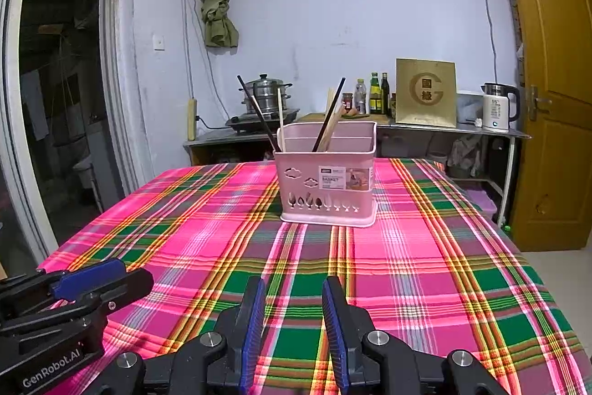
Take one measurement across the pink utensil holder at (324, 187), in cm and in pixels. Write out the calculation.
Actual span ≈ 13.9 cm
Opposite edges: (277, 174), (373, 173)
Apparent span = √((373 - 277)² + (174 - 173)²) = 96 px
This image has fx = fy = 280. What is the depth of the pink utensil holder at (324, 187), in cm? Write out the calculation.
Distance from the camera = focal length × actual span / apparent span = 280 × 13.9 / 96 = 40.5 cm
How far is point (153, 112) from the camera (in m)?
1.206
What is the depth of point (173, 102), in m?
1.321
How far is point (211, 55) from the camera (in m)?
1.589
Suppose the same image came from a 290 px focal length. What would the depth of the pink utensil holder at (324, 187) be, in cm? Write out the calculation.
Distance from the camera = focal length × actual span / apparent span = 290 × 13.9 / 96 = 42.0 cm
